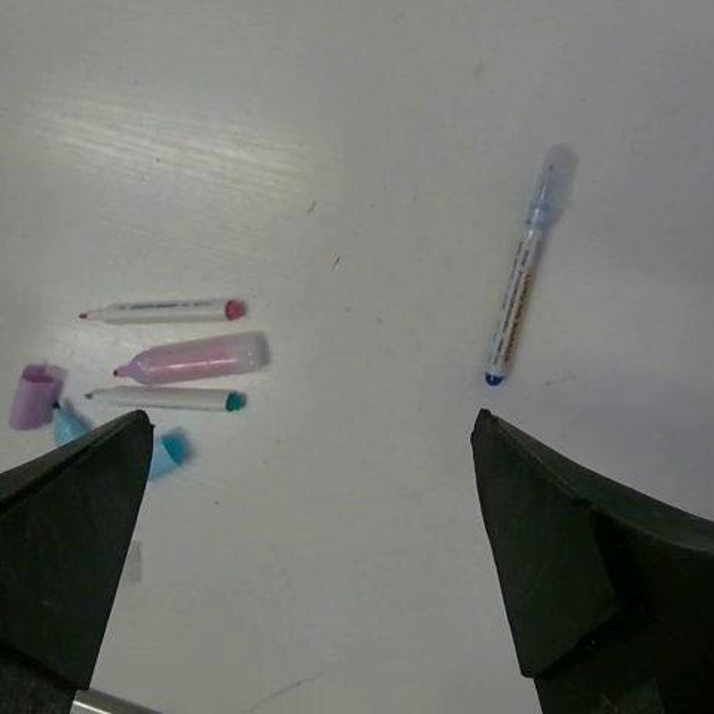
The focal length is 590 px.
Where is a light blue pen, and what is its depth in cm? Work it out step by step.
Pixel: (561, 159)
Edge pixels: (489, 382), (564, 145)
Apparent size = √((564 - 489)² + (382 - 145)²) = 249 px
Physical size ≈ 13.9 cm
Depth = focal length × physical size / apparent size = 590 × 13.9 / 249 = 32.9 cm
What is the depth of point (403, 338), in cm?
35.9
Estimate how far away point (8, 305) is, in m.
0.41
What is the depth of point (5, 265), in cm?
40.0
